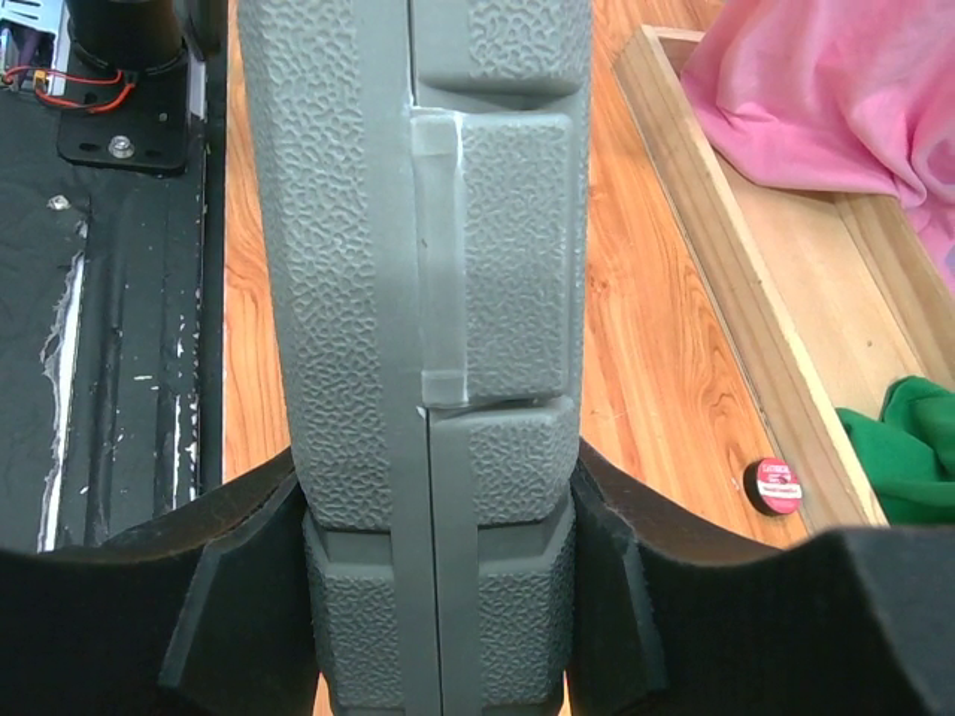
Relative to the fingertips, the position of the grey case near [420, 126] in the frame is higher.
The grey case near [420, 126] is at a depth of 7.4 cm.
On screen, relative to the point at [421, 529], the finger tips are higher.
